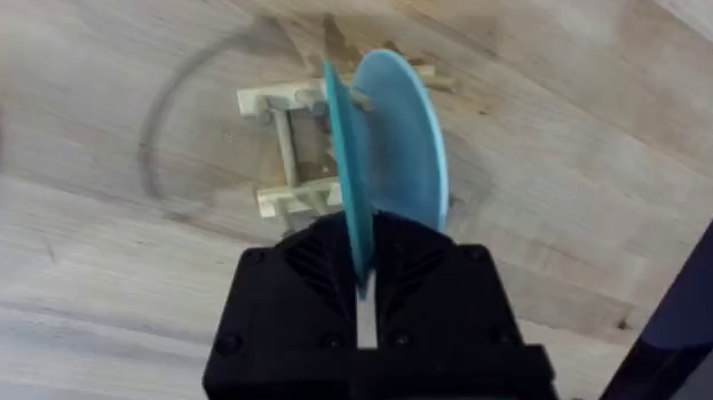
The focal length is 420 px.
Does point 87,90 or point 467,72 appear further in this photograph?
point 467,72

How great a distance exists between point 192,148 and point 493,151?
8.42 inches

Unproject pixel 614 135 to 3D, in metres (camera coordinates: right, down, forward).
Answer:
(0.210, -0.053, 0.338)

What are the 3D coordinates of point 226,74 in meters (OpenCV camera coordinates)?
(-0.080, -0.077, 0.256)

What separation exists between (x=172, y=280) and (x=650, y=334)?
3.847 ft

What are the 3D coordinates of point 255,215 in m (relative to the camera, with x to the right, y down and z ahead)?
(-0.069, 0.011, 0.289)

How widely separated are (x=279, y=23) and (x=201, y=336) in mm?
226

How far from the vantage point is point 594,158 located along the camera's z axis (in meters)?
0.341

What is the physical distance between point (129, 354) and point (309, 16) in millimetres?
264

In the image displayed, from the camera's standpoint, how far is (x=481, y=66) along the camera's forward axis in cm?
29.2

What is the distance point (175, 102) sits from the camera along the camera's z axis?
10.01 inches

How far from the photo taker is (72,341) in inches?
11.38

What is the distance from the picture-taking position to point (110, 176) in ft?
0.852

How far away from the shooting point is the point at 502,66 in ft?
0.970

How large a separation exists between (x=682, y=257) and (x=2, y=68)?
55.4 centimetres

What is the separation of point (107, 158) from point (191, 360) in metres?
0.159

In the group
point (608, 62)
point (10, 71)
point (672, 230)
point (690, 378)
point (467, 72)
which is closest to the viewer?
point (10, 71)

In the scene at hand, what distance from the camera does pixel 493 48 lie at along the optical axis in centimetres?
29.0

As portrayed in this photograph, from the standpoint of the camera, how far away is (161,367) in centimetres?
31.1

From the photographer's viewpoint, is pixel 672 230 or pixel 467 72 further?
pixel 672 230

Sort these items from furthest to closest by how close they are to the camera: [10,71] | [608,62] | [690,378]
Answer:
[690,378] > [608,62] > [10,71]

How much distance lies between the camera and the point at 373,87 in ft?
0.742

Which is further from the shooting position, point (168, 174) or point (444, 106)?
point (444, 106)
